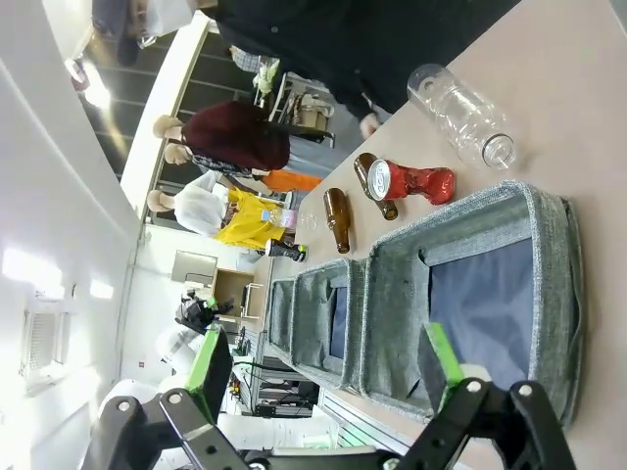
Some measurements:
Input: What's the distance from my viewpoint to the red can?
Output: Roughly 436 mm.
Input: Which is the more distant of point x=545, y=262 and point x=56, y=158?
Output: Point x=56, y=158.
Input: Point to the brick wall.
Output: The camera can't see the brick wall from here.
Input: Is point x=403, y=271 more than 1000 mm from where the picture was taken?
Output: No.
